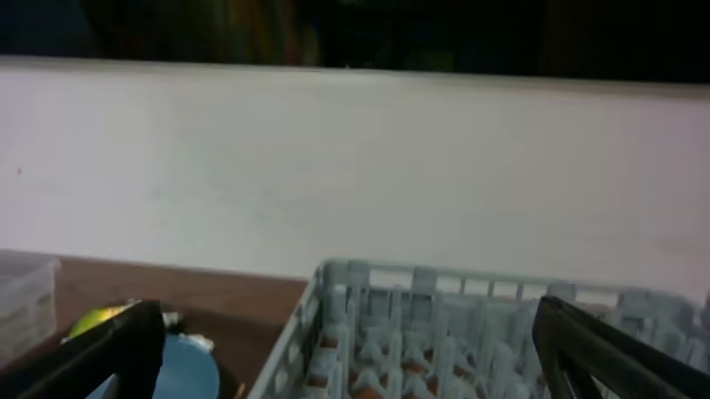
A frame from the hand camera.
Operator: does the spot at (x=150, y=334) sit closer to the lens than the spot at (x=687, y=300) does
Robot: Yes.
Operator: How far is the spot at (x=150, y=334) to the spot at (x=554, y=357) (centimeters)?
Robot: Roughly 9.2 cm in a straight line.
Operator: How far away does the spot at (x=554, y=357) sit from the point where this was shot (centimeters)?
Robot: Roughly 8.2 cm.
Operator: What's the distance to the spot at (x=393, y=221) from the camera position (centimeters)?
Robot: It's roughly 63.5 cm from the lens.
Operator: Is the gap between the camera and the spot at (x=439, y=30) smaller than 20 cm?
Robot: No.
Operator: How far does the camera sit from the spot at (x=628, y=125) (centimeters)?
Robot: Roughly 56.8 cm.
